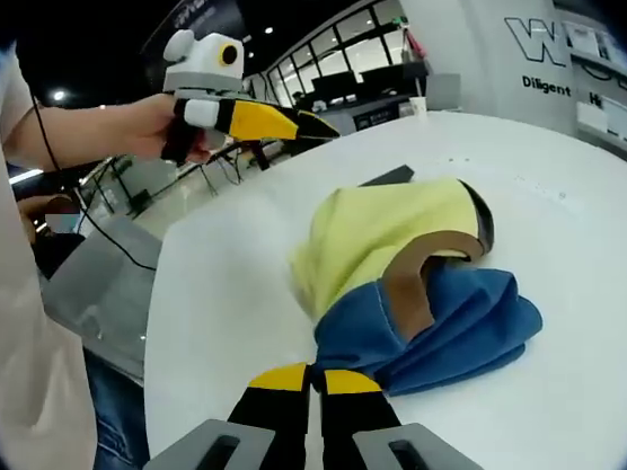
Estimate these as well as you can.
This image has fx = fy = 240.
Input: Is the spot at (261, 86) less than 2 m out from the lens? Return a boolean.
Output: false
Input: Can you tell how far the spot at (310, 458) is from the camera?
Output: 0.100 m
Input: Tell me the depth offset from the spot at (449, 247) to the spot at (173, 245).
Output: 0.335 m
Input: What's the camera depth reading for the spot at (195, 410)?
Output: 0.146 m
